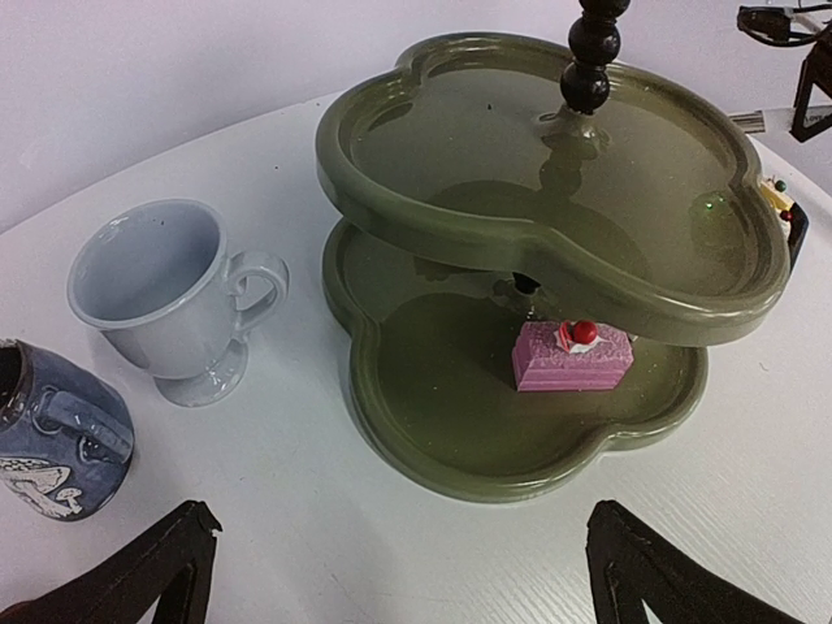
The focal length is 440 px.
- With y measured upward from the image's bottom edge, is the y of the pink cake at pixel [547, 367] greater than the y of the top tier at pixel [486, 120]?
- no
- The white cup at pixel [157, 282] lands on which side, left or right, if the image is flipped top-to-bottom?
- left
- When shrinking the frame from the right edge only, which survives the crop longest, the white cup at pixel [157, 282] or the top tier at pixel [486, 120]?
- the white cup
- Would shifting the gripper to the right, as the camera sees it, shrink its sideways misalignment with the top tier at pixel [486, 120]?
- yes
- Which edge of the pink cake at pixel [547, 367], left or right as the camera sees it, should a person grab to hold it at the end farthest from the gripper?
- right
